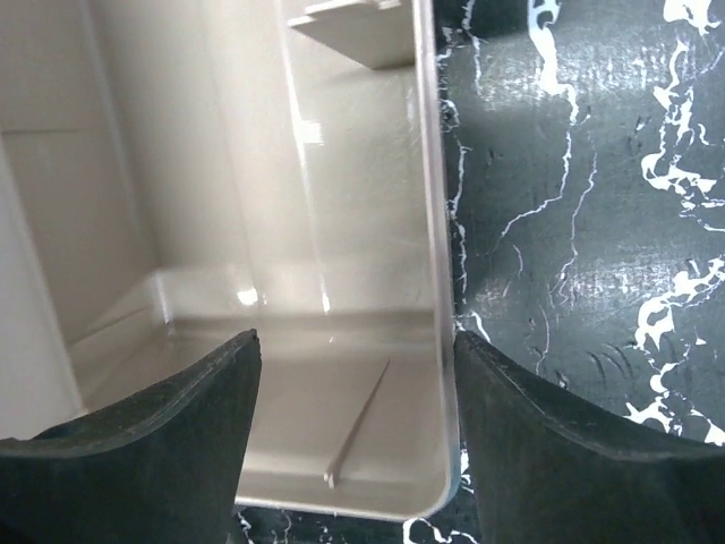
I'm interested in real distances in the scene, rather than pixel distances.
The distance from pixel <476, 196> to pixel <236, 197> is 133 mm.
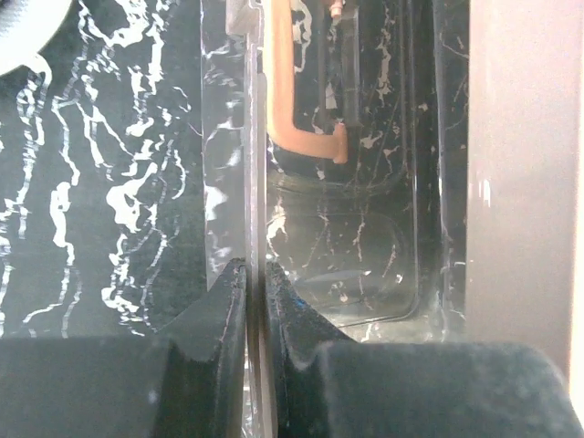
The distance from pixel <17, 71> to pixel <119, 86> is 85 mm.
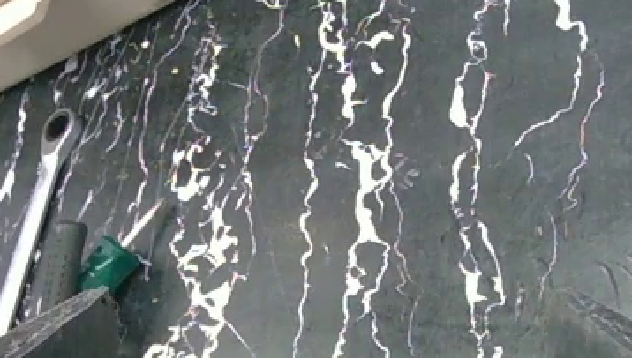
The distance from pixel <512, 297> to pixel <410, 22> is 182 mm.
